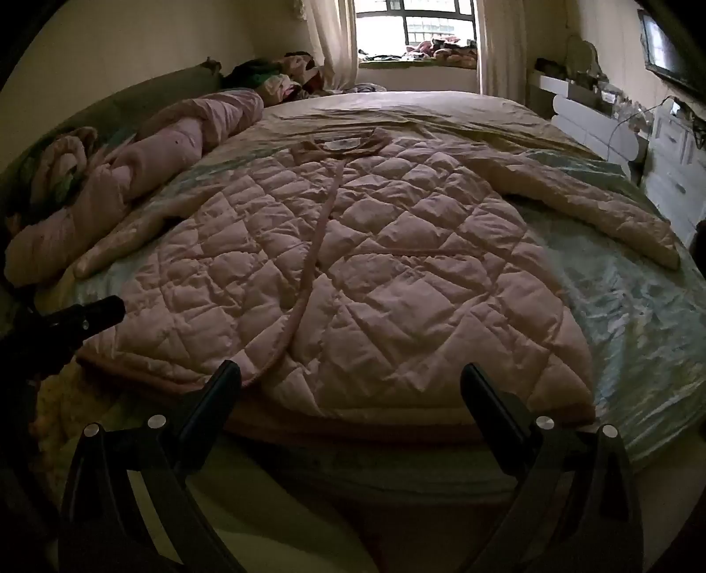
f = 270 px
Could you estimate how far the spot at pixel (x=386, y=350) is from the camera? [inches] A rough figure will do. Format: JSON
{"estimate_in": 7}
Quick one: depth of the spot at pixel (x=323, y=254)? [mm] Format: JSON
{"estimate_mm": 286}
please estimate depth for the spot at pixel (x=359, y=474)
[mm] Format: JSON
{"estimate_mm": 162}
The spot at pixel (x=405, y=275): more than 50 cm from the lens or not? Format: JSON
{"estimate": false}
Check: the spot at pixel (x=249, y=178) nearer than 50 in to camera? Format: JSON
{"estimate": true}
